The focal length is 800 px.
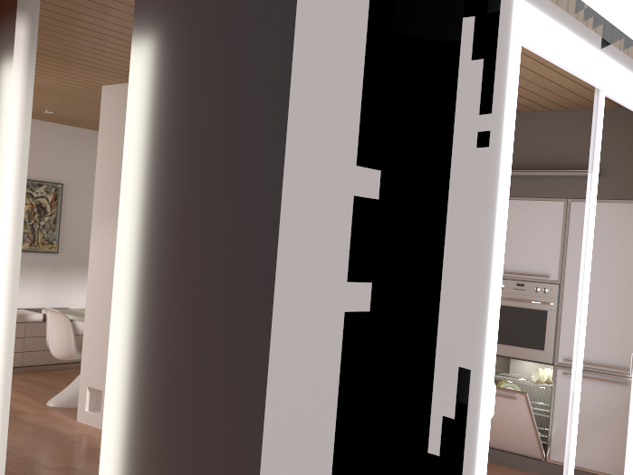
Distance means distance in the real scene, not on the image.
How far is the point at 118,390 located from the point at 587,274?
2.65 m

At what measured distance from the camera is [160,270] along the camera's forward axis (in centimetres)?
249

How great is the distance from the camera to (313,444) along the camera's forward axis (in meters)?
2.39

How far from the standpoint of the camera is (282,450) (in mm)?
2274

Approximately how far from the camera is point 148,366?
2.50 meters

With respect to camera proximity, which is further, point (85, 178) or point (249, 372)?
point (85, 178)

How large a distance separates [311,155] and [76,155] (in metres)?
7.43

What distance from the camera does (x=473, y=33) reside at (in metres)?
3.02

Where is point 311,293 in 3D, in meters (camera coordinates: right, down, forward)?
(-0.01, 0.16, 2.34)

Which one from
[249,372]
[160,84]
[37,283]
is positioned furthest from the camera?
[37,283]

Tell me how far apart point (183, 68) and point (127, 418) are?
3.71 feet

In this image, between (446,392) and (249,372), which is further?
(446,392)

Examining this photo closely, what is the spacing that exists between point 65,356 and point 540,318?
387 cm

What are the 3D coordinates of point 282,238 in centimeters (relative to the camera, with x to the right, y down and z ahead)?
(-10, 0, 222)

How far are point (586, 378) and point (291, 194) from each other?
14.0 feet

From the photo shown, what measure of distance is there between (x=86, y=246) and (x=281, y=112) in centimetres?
760

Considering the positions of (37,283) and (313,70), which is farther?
(37,283)

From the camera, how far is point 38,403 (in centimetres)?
682

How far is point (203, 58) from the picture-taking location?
242 centimetres

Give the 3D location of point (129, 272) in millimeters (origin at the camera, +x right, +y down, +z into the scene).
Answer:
(-611, 115, 2582)

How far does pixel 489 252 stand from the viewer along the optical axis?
324 cm

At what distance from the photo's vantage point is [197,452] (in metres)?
2.35

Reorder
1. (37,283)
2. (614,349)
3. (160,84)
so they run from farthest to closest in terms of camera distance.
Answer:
(37,283), (614,349), (160,84)
